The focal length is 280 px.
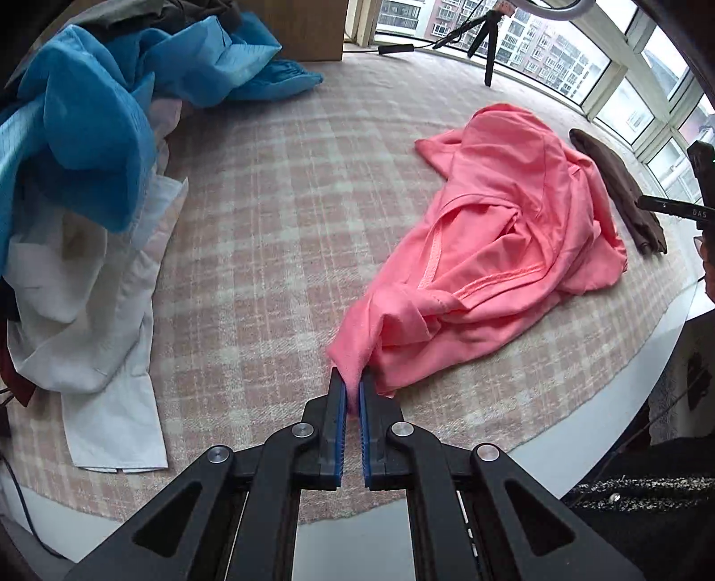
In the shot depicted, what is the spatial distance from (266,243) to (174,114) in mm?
150

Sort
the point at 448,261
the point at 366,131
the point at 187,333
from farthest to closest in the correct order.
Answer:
the point at 366,131 → the point at 448,261 → the point at 187,333

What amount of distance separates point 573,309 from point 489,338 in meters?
0.126

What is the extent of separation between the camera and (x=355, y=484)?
0.131 m

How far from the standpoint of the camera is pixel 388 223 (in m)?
0.197

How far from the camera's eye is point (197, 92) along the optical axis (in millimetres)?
147

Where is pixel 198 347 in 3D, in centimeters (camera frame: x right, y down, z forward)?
(-9.3, 2.7, 14.5)

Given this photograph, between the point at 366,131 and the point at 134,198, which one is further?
the point at 366,131

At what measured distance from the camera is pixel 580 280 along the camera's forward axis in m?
0.197

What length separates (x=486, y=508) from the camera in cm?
4.9

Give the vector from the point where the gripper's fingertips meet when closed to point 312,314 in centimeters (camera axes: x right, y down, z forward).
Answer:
(-2.4, -2.7, 3.3)

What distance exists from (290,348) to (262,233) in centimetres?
8.2

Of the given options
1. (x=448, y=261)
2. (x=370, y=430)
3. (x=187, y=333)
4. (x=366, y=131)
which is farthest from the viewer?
(x=366, y=131)

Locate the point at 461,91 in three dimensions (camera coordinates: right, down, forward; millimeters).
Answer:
(182, -354, 332)

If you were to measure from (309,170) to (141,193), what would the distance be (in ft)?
0.449

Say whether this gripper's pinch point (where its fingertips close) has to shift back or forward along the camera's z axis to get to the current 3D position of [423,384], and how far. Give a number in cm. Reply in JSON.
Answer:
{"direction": "forward", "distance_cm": 2.7}

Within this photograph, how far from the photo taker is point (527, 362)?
0.568 feet

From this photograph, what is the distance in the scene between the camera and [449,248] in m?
0.179

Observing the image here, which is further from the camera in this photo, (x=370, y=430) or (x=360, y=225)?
(x=360, y=225)

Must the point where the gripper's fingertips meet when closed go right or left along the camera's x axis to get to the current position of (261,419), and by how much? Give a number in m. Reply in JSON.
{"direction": "left", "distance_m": 0.051}

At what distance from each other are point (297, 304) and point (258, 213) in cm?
7.7

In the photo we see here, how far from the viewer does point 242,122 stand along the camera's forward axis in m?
0.224

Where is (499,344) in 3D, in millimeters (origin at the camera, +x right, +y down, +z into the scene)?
(100, 29, 166)

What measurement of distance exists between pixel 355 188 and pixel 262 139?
10.8cm

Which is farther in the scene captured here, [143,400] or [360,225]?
[360,225]

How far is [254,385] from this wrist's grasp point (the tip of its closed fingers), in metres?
0.059

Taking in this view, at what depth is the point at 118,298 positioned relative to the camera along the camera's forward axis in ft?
0.409
